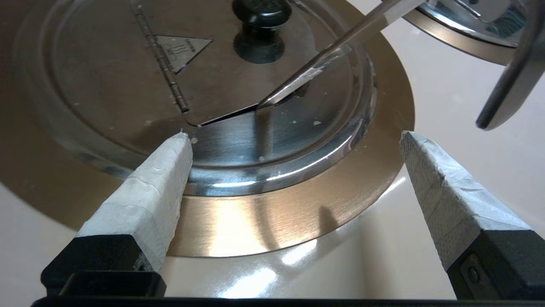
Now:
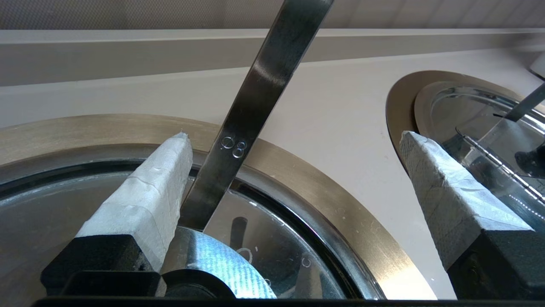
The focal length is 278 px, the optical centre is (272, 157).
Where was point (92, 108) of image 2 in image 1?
out of view
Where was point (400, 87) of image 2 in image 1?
out of view
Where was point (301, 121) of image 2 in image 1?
out of view
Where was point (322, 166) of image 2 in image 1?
out of view
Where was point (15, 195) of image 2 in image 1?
out of view
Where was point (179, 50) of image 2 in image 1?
out of view
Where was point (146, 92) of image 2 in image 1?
out of view
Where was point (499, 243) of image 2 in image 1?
on the gripper
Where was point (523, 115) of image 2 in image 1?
out of view
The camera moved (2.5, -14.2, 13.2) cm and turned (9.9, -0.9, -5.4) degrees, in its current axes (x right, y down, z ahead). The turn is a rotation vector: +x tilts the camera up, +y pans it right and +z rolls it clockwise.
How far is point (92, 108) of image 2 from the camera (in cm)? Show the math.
In image 1: out of view, so can't triangulate
Depth ~ 17.7 cm
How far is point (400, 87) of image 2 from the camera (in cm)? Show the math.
In image 1: out of view, so can't triangulate
Depth ~ 28.9 cm
